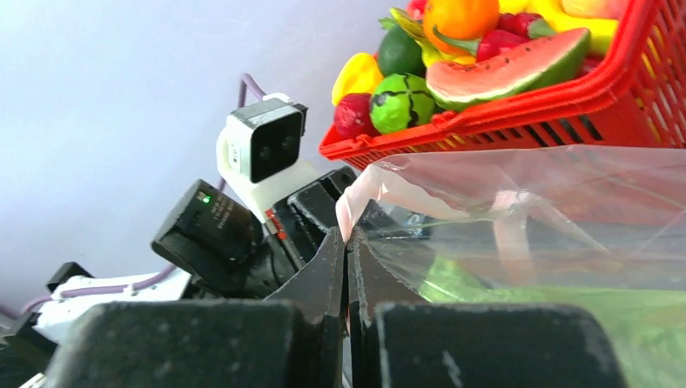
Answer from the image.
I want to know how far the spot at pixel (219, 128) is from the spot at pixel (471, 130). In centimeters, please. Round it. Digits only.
52
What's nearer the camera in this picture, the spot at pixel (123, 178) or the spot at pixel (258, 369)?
spot at pixel (258, 369)
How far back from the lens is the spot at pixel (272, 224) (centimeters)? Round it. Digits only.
23
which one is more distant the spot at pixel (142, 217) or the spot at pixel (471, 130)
spot at pixel (142, 217)
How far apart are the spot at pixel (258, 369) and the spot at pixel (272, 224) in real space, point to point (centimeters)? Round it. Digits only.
20
